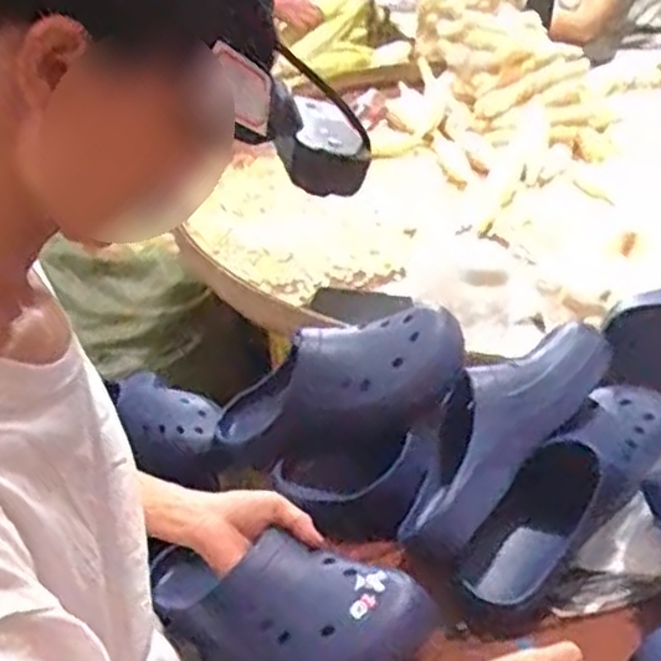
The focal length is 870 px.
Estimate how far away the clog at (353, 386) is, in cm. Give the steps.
Opposite edges: (217, 423), (464, 350)
Actual size ≈ 27.5 cm
Size in the image = √((464 - 217)² + (423 - 350)²) = 258 px
Distance = focal length × actual size / size in the image = 870 × 27.5 / 258 = 92.7 cm
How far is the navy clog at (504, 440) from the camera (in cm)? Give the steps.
Opposite edges: (580, 323), (399, 542)
Actual size ≈ 26.6 cm
Size in the image = √((580 - 399)² + (542 - 323)²) = 284 px
Distance = focal length × actual size / size in the image = 870 × 26.6 / 284 = 81.5 cm
